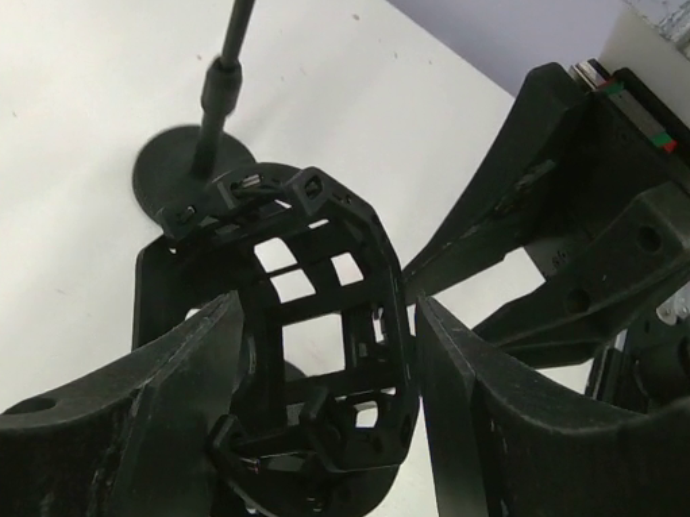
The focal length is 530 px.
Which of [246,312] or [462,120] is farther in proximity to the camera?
[462,120]

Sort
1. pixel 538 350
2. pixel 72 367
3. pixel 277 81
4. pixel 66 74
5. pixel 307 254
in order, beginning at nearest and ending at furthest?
pixel 307 254 < pixel 538 350 < pixel 72 367 < pixel 66 74 < pixel 277 81

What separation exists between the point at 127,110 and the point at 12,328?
214mm

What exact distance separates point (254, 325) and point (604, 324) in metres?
0.126

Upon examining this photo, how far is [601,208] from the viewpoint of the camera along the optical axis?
18.3cm

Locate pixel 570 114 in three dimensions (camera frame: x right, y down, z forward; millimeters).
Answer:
(72, -46, 166)

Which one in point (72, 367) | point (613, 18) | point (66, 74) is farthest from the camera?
point (613, 18)

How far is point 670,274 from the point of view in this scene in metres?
0.150

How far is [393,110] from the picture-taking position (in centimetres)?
59.5

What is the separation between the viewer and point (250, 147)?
0.505 m

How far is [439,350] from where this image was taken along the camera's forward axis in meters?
0.112

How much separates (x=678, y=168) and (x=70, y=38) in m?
0.516

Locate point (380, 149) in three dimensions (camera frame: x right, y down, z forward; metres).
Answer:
(0.038, -0.117, 0.563)

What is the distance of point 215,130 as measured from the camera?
1.300ft

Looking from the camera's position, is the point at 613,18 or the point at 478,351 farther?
the point at 613,18

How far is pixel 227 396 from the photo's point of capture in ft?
0.443

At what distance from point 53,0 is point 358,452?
0.534 meters

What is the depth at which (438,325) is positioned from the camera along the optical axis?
0.118 meters

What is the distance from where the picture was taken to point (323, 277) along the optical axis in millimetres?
185

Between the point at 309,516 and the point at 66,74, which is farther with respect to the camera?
the point at 66,74

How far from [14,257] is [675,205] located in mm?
418

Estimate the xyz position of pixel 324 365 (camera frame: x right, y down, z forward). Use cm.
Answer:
(-1.7, 8.8, 44.3)

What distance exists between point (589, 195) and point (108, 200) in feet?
1.235
